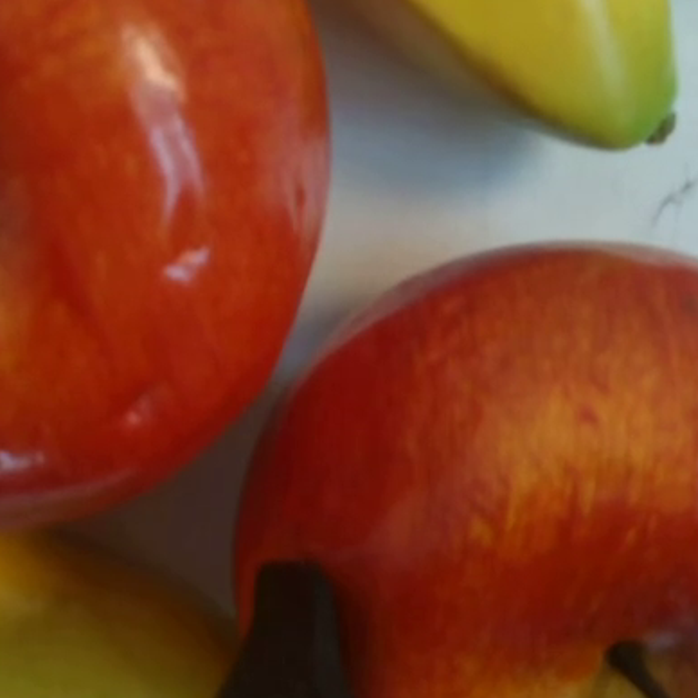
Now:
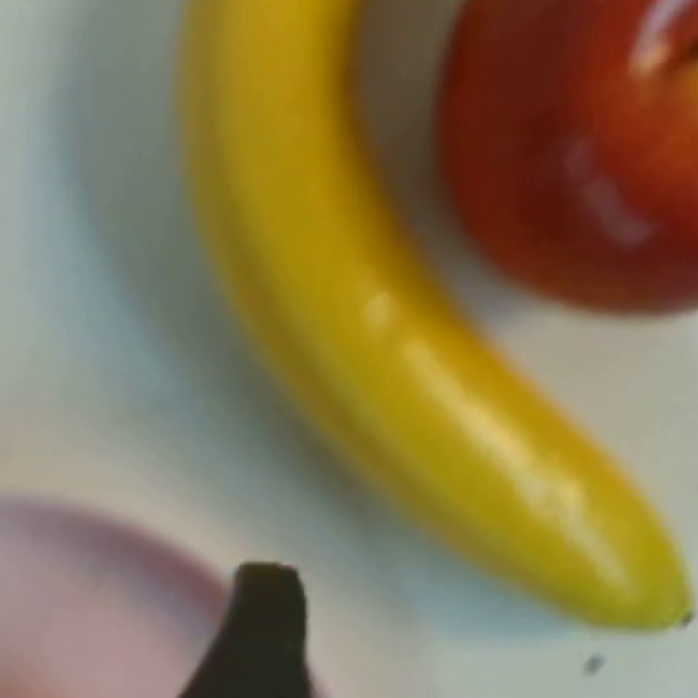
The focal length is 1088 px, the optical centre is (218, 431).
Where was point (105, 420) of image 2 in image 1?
out of view
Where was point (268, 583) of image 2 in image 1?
on the gripper
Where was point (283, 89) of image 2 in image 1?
out of view
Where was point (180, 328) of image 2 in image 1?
out of view
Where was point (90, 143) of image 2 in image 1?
out of view
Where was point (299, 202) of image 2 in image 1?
out of view
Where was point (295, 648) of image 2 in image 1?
on the gripper
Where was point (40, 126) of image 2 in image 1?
out of view
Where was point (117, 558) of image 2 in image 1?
out of view
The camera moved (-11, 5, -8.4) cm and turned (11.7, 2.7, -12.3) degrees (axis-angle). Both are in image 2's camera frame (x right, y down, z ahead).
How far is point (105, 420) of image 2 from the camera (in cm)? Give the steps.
Match in image 1: out of view, so can't triangulate
Depth: about 24.9 cm
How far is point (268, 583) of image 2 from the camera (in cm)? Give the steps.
Match in image 1: it moves with the camera, so can't triangulate
Depth: about 10.4 cm
